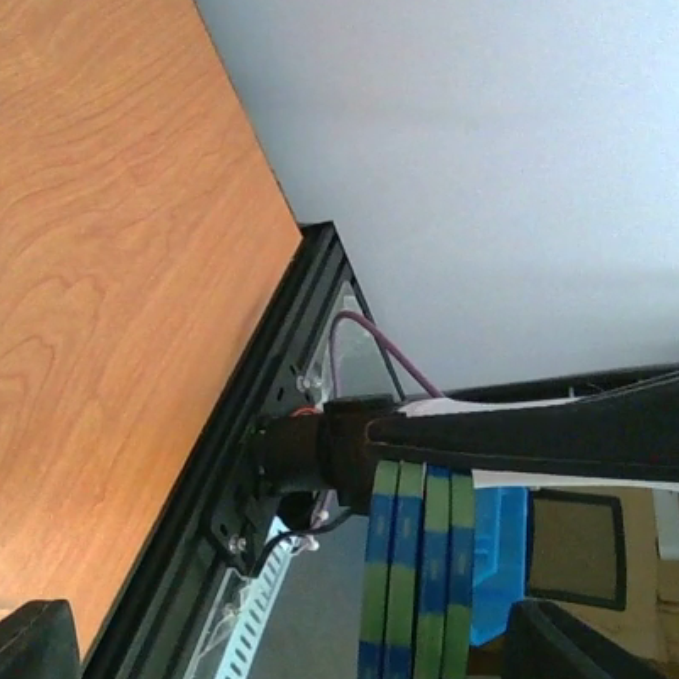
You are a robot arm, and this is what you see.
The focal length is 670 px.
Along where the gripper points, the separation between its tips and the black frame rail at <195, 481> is 13.4 inches.
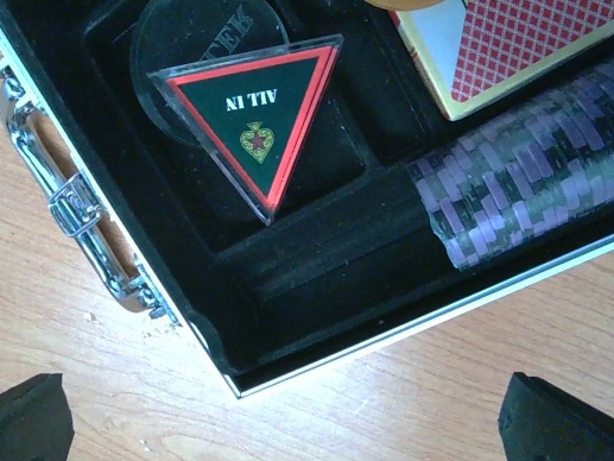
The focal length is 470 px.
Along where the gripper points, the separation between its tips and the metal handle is 4.4 inches.
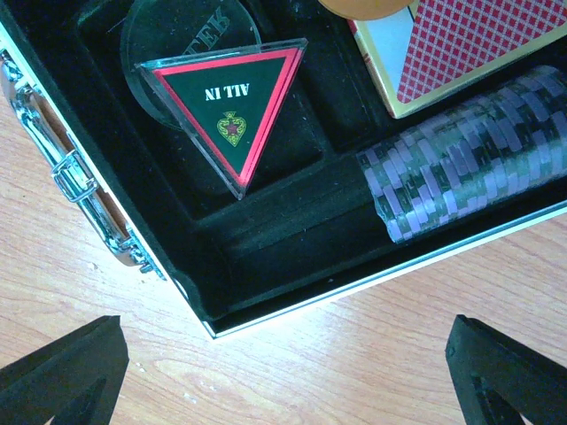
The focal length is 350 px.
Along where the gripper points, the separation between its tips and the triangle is 3.0 inches.
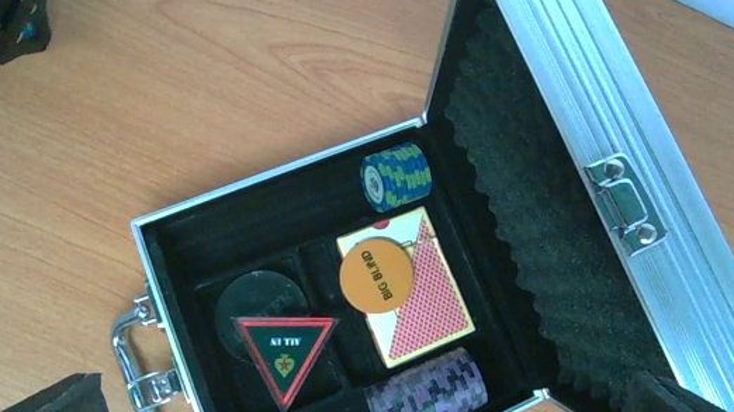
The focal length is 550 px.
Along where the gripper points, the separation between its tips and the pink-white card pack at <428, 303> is 9.2 inches.
